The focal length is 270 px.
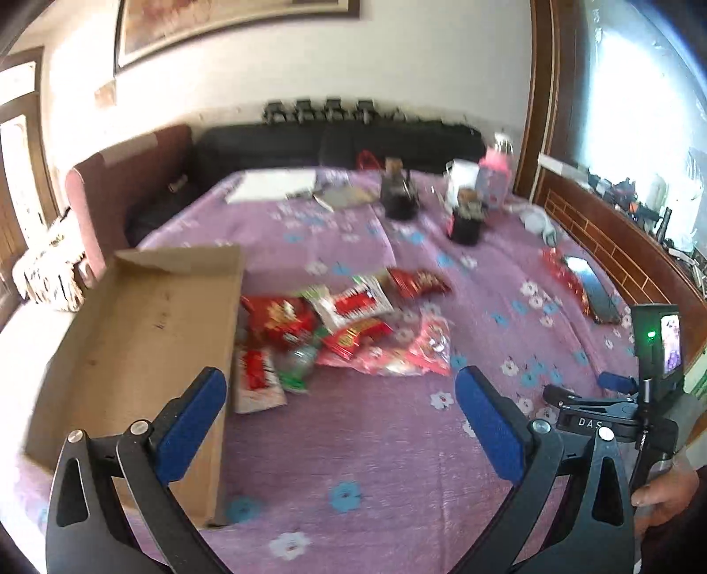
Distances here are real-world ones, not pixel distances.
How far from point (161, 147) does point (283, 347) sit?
165.2cm

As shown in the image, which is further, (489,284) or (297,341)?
(489,284)

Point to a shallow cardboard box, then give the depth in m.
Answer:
[146, 336], 0.238 m

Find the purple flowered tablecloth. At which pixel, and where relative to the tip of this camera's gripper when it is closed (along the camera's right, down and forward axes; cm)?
(376, 451), offset (2.7, 8.6, 4.7)

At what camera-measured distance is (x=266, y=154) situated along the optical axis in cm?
138.7

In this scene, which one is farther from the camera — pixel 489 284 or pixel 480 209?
pixel 480 209

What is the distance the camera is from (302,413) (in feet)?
0.660

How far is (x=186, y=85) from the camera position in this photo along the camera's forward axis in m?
1.267

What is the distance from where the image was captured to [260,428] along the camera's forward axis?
0.188 metres

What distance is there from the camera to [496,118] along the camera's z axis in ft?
4.513

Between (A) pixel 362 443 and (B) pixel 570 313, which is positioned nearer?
(A) pixel 362 443

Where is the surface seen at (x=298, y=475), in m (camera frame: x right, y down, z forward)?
(-0.029, 0.132, 0.159)

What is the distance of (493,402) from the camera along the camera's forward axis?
78 mm

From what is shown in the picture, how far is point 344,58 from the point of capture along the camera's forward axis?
4.020 ft

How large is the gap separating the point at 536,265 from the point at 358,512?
0.446m

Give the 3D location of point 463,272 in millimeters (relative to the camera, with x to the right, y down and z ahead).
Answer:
(173, -25, 355)

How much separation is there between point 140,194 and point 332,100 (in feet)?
4.000

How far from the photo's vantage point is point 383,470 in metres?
0.165

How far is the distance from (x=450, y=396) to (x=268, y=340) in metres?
0.171
